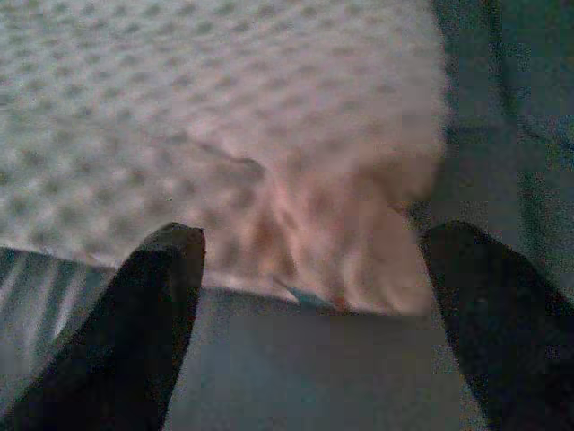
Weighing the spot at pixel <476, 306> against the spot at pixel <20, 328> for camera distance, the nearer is the spot at pixel <476, 306>.
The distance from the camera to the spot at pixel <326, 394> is sixteen centimetres.
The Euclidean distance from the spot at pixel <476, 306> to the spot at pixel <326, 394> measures eleven centimetres.
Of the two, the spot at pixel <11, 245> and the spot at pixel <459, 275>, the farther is the spot at pixel <11, 245>.
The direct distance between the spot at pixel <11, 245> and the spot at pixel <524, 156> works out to twenty-nine centimetres.
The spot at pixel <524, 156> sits twenty-four centimetres from the camera.
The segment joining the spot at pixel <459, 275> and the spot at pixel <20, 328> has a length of twenty centimetres.
